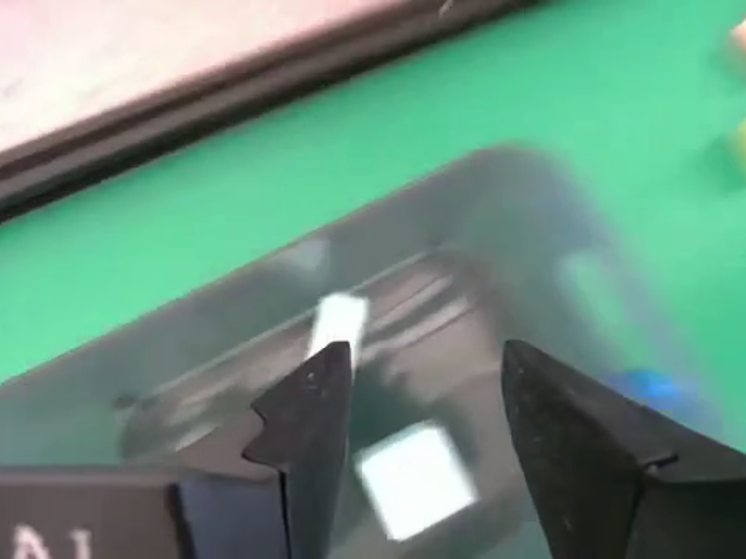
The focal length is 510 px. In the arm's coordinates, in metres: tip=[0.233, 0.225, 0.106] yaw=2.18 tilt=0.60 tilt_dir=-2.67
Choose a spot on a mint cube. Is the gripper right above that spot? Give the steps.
Mint cube: at (414, 477)
Spot straight below the gripper: (379, 391)
Offset right in the picture ≈ 0.008 m
Offset up in the picture ≈ -0.032 m
Picture right, in the arm's axes = (cos(yaw), sin(yaw)) = (cos(2.18), sin(2.18)) = (-0.572, 0.820)
Picture up, in the arm's axes = (-sin(yaw), cos(yaw)) = (-0.820, -0.572)
Move = offset right × picture right + offset up × picture up = 0.008 × (-0.572, 0.820) + (-0.032) × (-0.820, -0.572) = (0.022, 0.025) m
Target = tip + move = (0.233, 0.225) + (0.022, 0.025) = (0.255, 0.250) m
Distance to move = √(0.022² + 0.025²) = 0.033 m
Lined up (within 0.02 m)? 0.033 ≥ 0.02, so no
